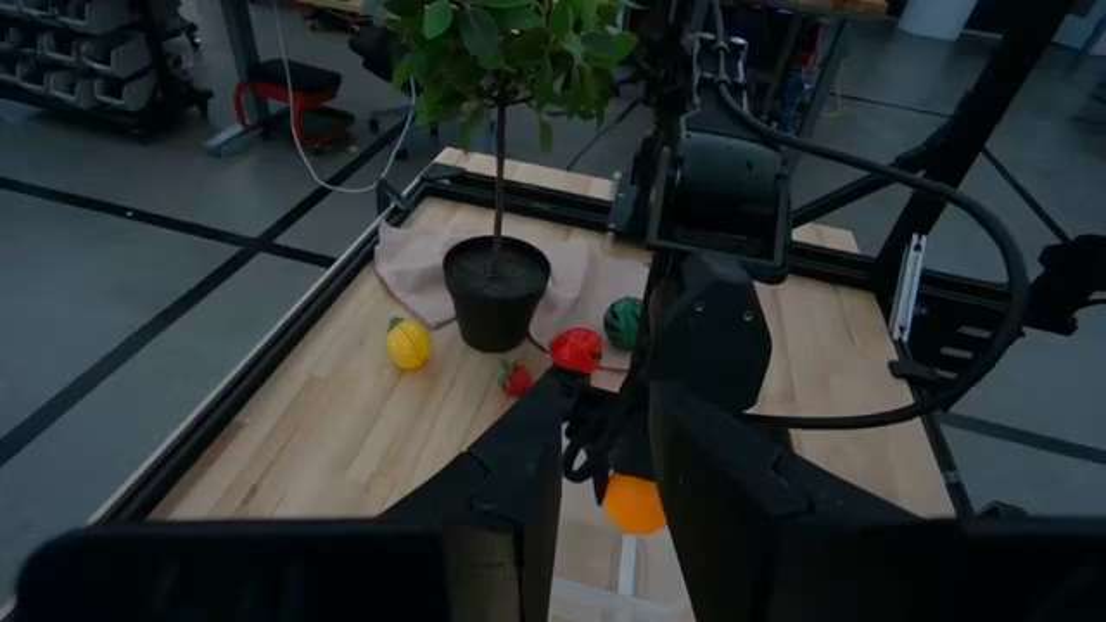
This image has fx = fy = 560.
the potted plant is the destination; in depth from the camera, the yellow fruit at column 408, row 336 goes closer
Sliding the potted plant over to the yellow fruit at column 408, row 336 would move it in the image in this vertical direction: down.
